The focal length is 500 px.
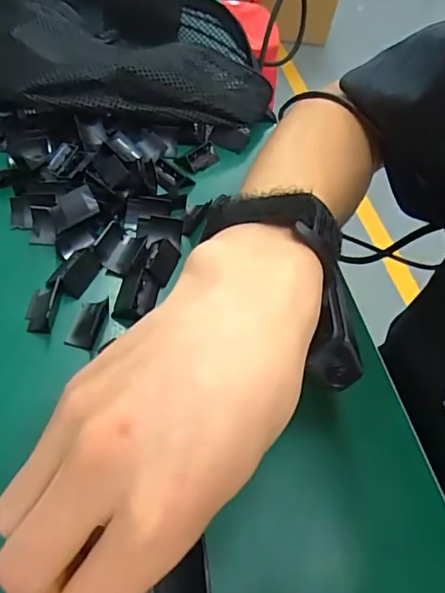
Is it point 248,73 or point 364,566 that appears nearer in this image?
point 364,566

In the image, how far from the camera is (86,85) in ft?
1.24

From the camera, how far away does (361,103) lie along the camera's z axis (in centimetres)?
29.1

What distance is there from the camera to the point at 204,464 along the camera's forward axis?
149 millimetres

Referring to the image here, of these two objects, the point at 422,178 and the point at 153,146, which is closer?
the point at 422,178

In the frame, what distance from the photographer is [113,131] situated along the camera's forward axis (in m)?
0.40

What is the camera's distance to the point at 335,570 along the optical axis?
0.28m

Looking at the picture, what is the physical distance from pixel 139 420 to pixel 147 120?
31.2 cm

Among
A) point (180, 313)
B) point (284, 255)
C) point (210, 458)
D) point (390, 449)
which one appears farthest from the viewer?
point (390, 449)

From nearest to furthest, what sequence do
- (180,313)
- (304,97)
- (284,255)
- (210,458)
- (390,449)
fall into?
(210,458), (180,313), (284,255), (390,449), (304,97)

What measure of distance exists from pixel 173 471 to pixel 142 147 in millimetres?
307

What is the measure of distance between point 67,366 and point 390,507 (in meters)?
0.20

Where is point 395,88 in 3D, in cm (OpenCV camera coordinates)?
(9.2, -11.3, 28.2)

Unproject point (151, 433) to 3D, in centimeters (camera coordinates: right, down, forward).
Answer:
(-2.2, 4.1, 14.9)

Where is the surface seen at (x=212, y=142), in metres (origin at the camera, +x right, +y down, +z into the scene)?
(-0.010, -0.131, 0.424)

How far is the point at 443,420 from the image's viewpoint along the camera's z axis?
0.28 metres

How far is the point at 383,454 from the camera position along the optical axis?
297 millimetres

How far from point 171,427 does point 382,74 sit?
0.25 m

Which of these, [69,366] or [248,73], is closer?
[69,366]

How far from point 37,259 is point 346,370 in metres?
0.21

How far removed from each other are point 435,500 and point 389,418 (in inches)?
1.83

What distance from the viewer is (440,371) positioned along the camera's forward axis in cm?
29.1

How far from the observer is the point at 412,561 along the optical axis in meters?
0.27
